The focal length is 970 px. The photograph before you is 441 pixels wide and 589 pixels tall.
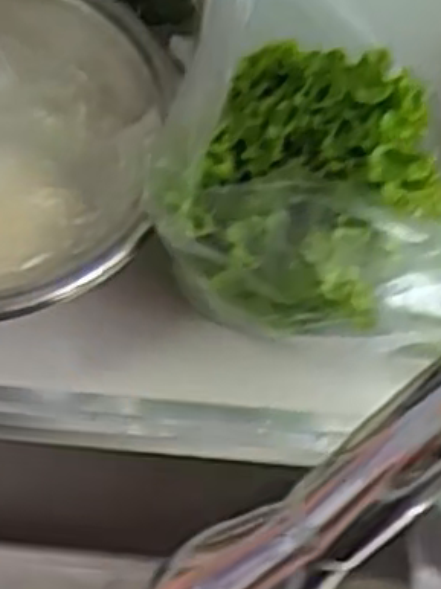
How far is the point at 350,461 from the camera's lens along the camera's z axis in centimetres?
28.2

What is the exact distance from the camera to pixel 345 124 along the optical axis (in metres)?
0.573

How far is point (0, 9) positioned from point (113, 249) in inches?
10.24

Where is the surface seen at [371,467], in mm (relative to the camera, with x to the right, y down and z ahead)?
(42, 48, 278)

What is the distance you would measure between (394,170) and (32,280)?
0.220 metres

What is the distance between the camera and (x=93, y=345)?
0.685m

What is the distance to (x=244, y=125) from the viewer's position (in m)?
0.588

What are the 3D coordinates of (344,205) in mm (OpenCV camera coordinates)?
(68, -50, 548)

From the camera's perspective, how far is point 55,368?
66.7cm

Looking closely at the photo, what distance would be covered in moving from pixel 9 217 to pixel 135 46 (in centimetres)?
16.8

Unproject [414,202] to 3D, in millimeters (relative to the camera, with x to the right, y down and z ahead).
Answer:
(108, -52, 561)

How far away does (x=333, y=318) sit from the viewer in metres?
0.601

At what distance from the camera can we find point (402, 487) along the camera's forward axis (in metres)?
0.278

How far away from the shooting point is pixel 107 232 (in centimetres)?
61.8

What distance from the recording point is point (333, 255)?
0.572 meters
